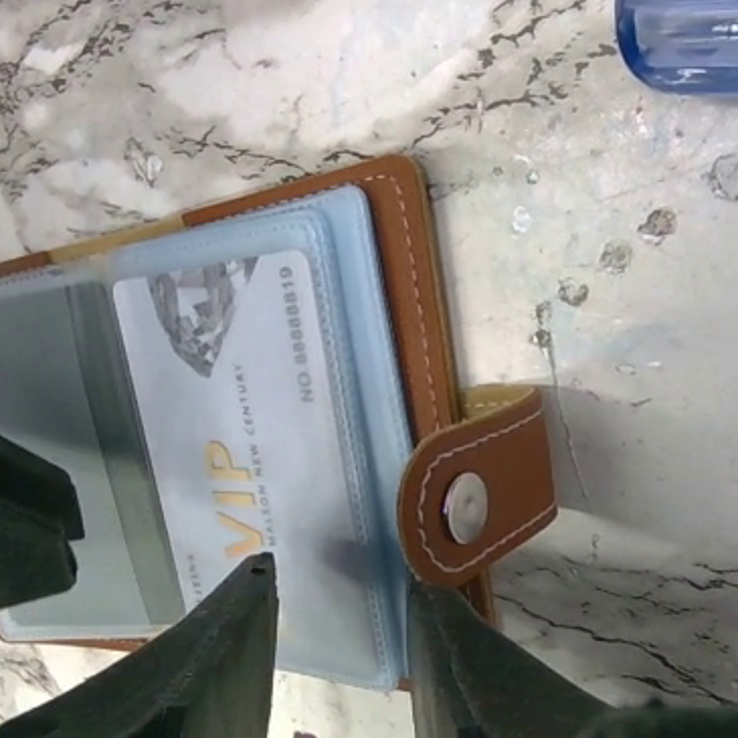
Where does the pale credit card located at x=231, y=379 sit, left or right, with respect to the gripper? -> Left
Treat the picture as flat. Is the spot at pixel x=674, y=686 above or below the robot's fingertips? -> Below
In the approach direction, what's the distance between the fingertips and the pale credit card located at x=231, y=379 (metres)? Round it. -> 0.03 metres
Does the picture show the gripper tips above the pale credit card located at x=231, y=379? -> No
